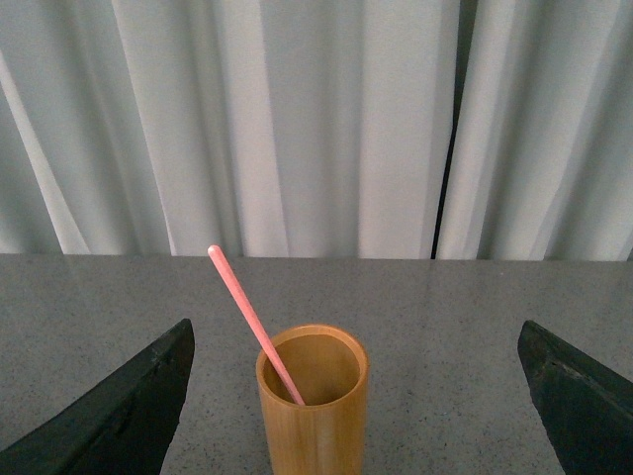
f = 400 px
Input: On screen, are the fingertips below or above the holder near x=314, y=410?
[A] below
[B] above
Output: [B] above
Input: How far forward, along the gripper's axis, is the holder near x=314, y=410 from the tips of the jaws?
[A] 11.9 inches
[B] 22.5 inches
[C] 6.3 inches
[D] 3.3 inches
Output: [D] 3.3 inches
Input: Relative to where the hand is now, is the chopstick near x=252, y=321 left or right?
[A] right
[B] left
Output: [B] left
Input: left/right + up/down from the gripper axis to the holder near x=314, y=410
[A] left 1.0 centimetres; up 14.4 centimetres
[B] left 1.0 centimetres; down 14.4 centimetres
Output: [B] left 1.0 centimetres; down 14.4 centimetres
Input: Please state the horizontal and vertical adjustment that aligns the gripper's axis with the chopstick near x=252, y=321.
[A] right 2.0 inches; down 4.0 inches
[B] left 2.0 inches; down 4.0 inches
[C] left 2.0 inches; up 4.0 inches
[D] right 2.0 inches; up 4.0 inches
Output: [B] left 2.0 inches; down 4.0 inches
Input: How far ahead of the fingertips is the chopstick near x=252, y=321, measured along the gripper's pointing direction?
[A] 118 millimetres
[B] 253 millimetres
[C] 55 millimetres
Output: [A] 118 millimetres
